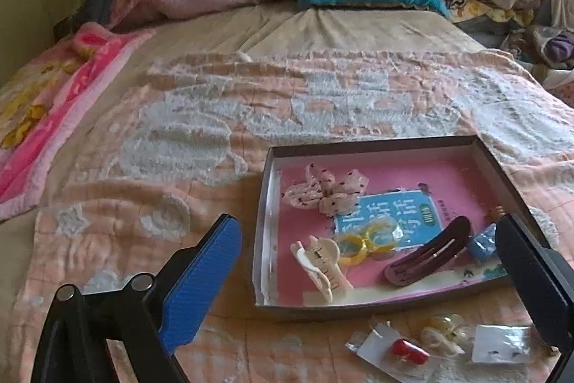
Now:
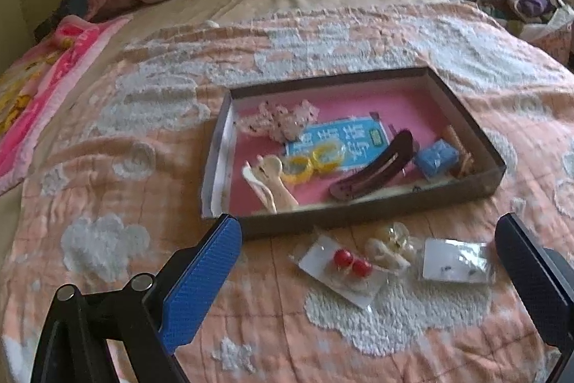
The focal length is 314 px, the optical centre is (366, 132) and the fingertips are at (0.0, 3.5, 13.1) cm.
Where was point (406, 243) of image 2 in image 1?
[460, 332]
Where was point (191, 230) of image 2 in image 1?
[237, 307]
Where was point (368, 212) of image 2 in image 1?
[424, 301]
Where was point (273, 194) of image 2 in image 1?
[330, 281]
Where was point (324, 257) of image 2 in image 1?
[381, 345]
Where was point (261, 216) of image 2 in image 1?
[320, 307]
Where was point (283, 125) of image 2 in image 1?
[333, 198]
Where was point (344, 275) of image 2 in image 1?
[401, 362]
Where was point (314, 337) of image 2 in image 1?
out of view
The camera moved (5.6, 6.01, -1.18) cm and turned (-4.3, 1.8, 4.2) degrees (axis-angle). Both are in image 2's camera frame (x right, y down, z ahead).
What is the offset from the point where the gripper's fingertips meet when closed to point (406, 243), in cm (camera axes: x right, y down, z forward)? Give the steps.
In image 1: (460, 332)
Lens distortion: too large to triangulate
Depth by eye: about 25.8 cm
Right of the camera: about 3.5 cm
Down from the camera: about 9.7 cm
Offset = (right, down, depth) - fingertips = (3.5, 9.7, 25.8) - (0.0, 3.5, 13.1) = (3.5, 6.2, 12.7) cm
Would closing now pinch that exact spot? no
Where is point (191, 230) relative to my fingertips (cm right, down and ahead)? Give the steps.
In image 1: (237, 307)
Lens distortion: too large to triangulate
Depth by eye: about 27.2 cm
Right of the camera: about -17.7 cm
Down from the camera: about 9.9 cm
Offset = (right, down, depth) - fingertips = (-17.7, 9.9, 27.2) - (0.0, 3.5, 13.1) = (-17.7, 6.4, 14.1) cm
Would closing now pinch that exact spot? no
